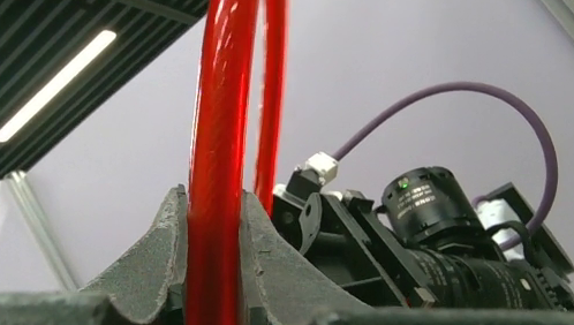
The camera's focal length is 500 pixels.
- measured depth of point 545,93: 76.3 cm.
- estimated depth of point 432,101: 80.8 cm.
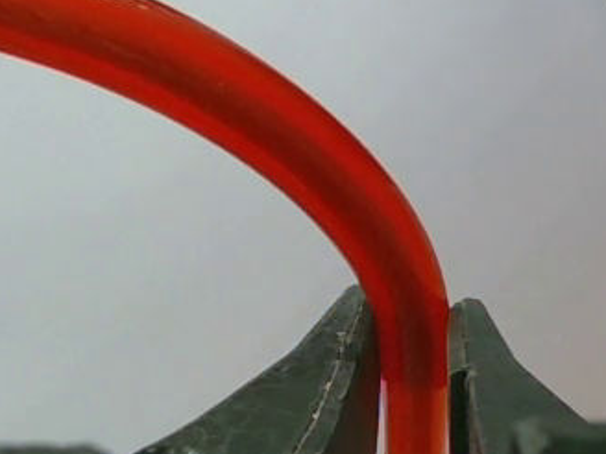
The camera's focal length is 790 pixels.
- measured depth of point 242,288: 74.7 cm.
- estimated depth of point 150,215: 74.7 cm.
